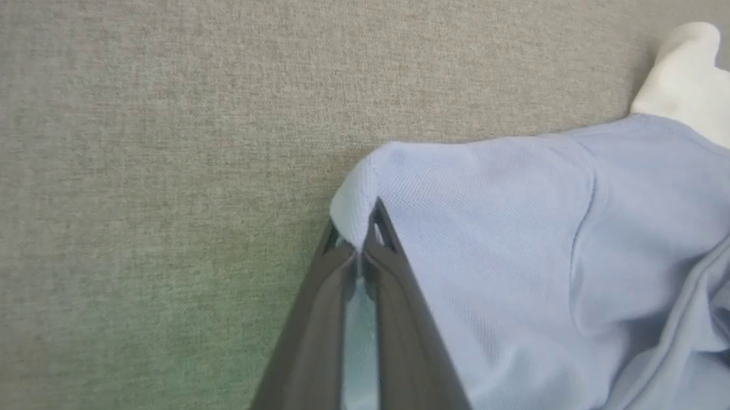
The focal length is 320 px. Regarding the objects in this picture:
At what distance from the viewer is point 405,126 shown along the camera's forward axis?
0.428 ft

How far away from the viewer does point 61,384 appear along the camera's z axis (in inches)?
3.52

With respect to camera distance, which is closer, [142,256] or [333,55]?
[142,256]

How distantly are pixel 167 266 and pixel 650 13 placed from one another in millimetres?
297

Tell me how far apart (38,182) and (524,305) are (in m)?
0.180

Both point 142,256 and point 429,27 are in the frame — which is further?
point 429,27

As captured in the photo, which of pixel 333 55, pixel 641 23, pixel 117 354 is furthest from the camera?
pixel 641 23

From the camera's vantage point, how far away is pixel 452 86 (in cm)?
14.0

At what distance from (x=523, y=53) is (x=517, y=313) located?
0.394 ft

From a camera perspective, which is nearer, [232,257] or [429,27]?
[232,257]

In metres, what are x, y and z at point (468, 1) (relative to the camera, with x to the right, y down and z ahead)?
(0.049, -0.097, 0.149)

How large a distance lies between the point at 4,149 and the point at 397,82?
13.6 centimetres

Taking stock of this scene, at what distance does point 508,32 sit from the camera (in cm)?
15.5

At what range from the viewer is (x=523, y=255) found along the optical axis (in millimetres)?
143

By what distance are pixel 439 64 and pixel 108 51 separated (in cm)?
12.6

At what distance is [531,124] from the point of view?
15.2 centimetres

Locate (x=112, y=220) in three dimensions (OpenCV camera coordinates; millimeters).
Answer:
(-79, 5, 96)

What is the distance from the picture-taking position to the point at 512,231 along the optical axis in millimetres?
140

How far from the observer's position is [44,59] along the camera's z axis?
9.3cm

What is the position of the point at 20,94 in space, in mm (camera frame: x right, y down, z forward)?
(-109, -35, 90)

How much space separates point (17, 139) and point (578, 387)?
0.717 feet

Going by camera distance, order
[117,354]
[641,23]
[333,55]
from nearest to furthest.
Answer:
[117,354] < [333,55] < [641,23]

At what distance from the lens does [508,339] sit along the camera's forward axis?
130 millimetres
